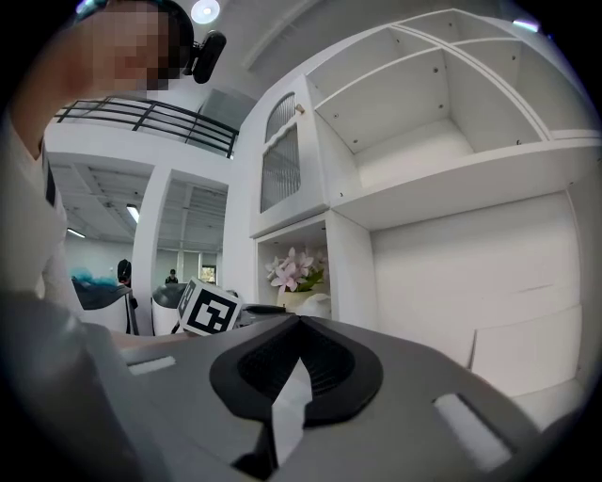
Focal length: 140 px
(1) Which is at less depth: the point at x=210, y=216 or the point at x=222, y=125?
Solution: The point at x=222, y=125.
(2) Checking: how far is the point at x=399, y=274 from my camera right now?
Solution: 35.3 centimetres.
(3) What's the range from the camera to the point at x=321, y=269?
Solution: 41.1 centimetres.
(4) Is the point at x=322, y=236 or is the point at x=222, y=179 the farther one from the camera?
Solution: The point at x=222, y=179.
(5) how far between the point at x=318, y=199 and the point at x=399, y=274
Solution: 31.4 centimetres.
